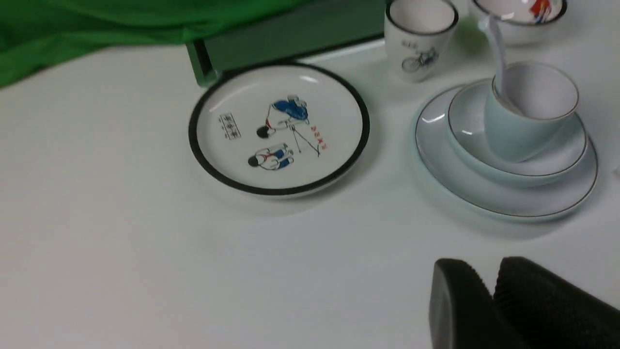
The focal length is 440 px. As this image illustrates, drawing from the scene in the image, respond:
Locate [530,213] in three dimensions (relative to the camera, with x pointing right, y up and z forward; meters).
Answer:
(0.201, -0.031, 0.404)

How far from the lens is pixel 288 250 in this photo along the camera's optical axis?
0.396 meters

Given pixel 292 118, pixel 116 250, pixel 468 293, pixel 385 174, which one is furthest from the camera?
pixel 292 118

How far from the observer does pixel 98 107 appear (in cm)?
50.8

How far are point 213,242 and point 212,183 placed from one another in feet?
0.222

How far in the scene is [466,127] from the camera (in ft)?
1.470

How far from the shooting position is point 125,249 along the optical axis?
0.400 metres

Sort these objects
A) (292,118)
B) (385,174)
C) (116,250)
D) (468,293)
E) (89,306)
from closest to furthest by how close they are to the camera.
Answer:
(468,293) → (89,306) → (116,250) → (385,174) → (292,118)

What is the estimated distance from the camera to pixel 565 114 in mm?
387

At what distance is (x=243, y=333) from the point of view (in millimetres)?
353

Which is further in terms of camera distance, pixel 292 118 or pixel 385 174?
pixel 292 118

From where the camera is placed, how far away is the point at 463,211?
1.367 ft

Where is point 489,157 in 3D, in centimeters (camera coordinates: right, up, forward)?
(18.0, 2.3, 44.5)

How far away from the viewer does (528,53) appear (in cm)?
55.6

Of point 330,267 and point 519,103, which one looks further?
point 519,103

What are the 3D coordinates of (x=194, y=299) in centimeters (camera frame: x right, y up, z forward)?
(-9.9, -10.1, 37.1)

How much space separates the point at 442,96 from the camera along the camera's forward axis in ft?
1.586

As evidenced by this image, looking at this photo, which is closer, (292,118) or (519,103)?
(519,103)

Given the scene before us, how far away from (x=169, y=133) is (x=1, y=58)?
230 mm

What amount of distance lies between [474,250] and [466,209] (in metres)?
0.043

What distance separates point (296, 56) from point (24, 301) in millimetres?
388

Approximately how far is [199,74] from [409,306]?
36.1cm

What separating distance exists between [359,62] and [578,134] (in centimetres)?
25.8
